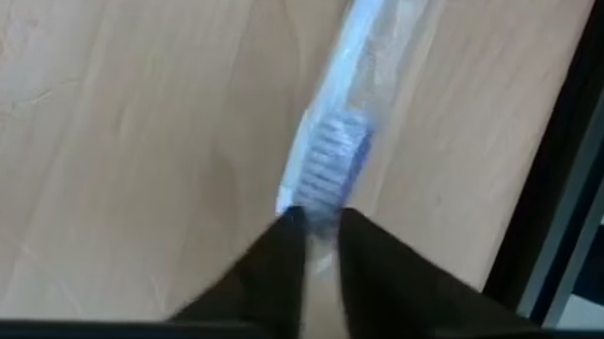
farthest of the wrapped toothbrush near [347, 139] and point [541, 80]: Point [541, 80]
depth to point [507, 147]: 14.5 centimetres
estimated 3D distance, the wrapped toothbrush near [347, 139] to point [541, 80]: 6.7 centimetres
point [178, 219] camera range: 11.7 centimetres
